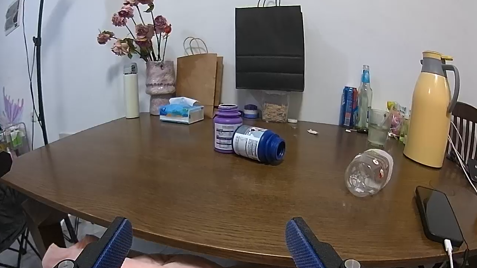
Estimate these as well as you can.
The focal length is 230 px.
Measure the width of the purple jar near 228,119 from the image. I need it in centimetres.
4.8

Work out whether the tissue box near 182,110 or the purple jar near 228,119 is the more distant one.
tissue box

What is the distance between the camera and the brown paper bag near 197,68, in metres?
0.889

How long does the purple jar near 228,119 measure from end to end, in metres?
0.102

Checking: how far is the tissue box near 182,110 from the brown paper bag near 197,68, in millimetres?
238

